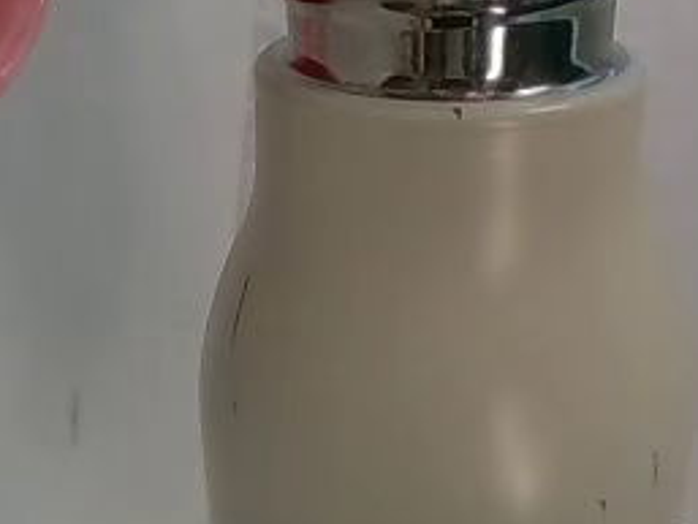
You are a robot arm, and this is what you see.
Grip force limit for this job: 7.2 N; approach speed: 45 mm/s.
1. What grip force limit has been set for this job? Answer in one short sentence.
The grip force limit is 7.2 N.
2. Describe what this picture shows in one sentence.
A close-up of a beige, curved bottle-like container with a shiny metal collar and a few dark marks on its surface, against a pale grey background, with part of something pink in the top left corner.
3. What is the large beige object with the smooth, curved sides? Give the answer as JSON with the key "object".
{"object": "bottle or flask"}
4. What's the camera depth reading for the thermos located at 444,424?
12.5 cm
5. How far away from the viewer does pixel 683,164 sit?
57.1 cm
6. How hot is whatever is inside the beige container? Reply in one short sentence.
I can't tell the temperature of its contents from a photo.
